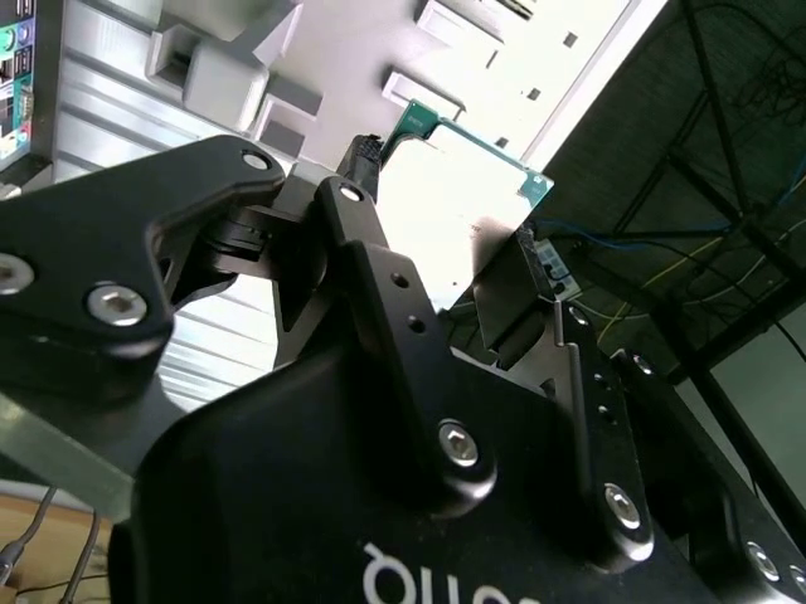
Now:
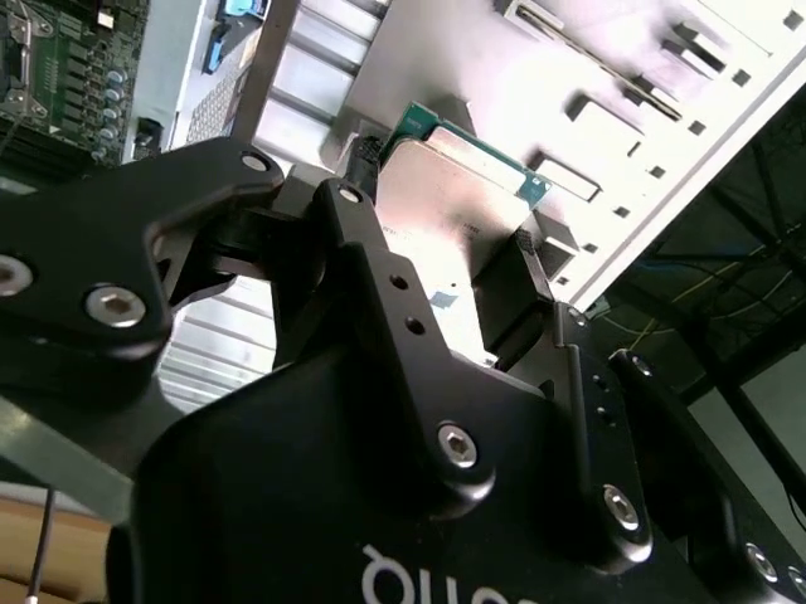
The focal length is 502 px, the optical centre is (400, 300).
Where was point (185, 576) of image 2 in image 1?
on the gripper
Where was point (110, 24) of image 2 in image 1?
out of view
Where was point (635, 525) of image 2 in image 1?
on the gripper
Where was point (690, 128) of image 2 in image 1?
[562, 37]
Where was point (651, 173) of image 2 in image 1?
[528, 93]
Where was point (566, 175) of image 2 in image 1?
[419, 89]
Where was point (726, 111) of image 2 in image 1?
[599, 14]
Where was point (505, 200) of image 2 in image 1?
moved
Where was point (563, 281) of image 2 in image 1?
hidden
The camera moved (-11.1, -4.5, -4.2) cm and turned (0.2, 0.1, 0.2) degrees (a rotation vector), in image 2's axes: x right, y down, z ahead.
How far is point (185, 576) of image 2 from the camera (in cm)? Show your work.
In image 1: it moves with the camera, so can't triangulate
Depth ~ 4.9 cm
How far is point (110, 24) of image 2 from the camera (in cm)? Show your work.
In image 1: out of view, so can't triangulate
Depth ~ 28.4 cm
